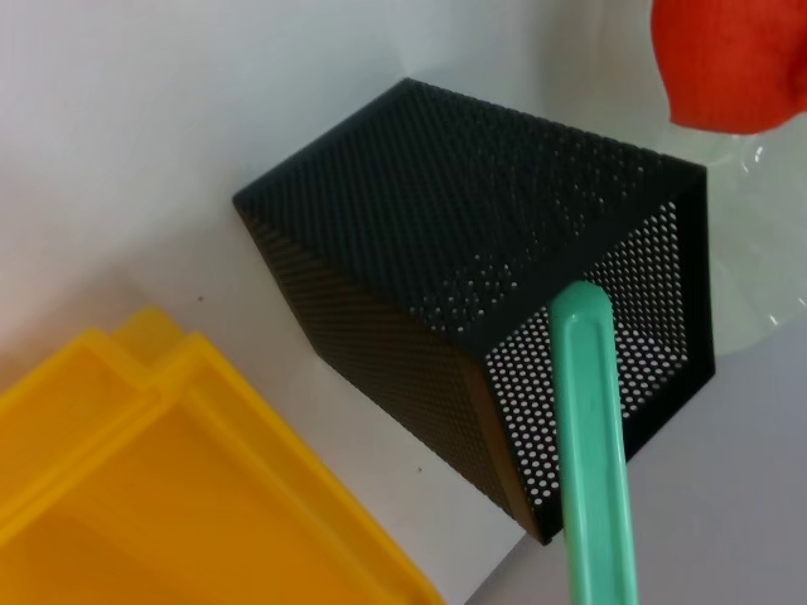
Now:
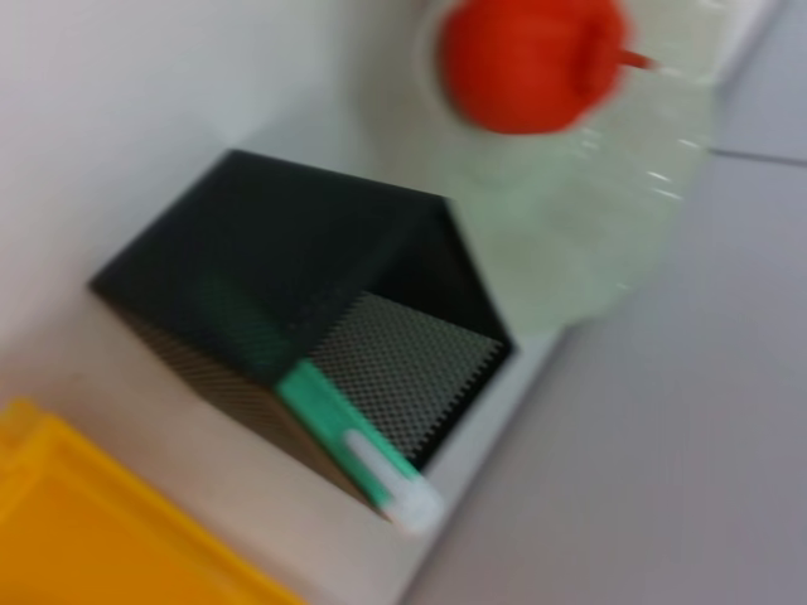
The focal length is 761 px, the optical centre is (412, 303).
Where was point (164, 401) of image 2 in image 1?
[275, 347]
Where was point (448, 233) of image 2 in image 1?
[691, 213]
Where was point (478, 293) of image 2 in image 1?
[690, 293]
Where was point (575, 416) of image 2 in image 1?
[669, 453]
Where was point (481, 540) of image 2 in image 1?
[543, 564]
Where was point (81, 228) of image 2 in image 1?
[240, 133]
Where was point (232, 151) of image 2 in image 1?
[410, 82]
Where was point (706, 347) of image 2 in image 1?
out of view
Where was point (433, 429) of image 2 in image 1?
hidden
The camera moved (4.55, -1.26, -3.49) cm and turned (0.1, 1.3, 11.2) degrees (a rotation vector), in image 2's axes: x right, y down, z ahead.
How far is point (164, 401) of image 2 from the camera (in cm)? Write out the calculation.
Same point in image 1: (275, 347)
Lens distortion: small
Corrected for the turn = (275, 347) rotated by (-0.1, -1.3, -11.2) degrees = (269, 376)
Parallax in x = 269 - 164 = 105 px
Pixels from centre = 269 - 412 = -143 px
Depth = (focal length * move right - pixels from centre * move ahead) / parallax = (761 * 4.55 - (-143) * (-3.49)) / 105 = (3462.55 - 499.07) / 105 = 2963.48 / 105 = 28.2 cm
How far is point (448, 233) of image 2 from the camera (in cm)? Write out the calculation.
Same point in image 1: (691, 213)
Lens distortion: small
Corrected for the turn = (691, 213) rotated by (-0.1, -1.3, -11.2) degrees = (649, 165)
Parallax in x = 649 - 448 = 201 px
Pixels from centre = 649 - 412 = 237 px
Depth = (focal length * move right - pixels from centre * move ahead) / parallax = (761 * 4.55 - 237 * (-3.49)) / 201 = (3462.55 - (-827.13)) / 201 = 4289.68 / 201 = 21.3 cm
